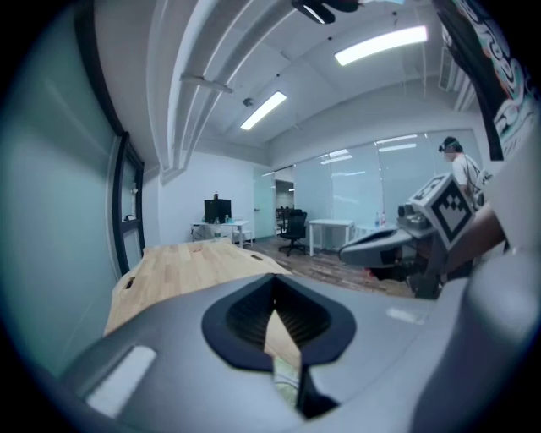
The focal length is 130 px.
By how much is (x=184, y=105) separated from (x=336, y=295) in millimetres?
1540

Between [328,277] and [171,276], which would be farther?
[328,277]

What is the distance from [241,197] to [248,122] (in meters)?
2.045

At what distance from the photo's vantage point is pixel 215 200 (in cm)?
239.0

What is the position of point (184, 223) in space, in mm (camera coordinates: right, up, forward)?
(-2086, -275, 2674)

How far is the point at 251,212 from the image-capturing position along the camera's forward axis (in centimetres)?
395.6

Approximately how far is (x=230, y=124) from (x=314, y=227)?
3.673 metres

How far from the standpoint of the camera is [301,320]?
70 millimetres

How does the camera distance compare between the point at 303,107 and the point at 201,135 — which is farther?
the point at 201,135

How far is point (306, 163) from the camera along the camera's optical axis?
140.29 inches

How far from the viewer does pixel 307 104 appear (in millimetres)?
2511

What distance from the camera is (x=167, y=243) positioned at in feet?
7.826

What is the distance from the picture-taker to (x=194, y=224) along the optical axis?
8.023ft

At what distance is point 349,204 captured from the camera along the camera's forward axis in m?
2.705

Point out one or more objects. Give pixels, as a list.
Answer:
- pack (288, 380)

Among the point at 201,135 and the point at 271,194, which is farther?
the point at 271,194

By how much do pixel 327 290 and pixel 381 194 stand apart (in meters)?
3.081

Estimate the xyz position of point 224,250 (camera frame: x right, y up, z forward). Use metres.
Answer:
(-0.365, -0.292, 0.907)
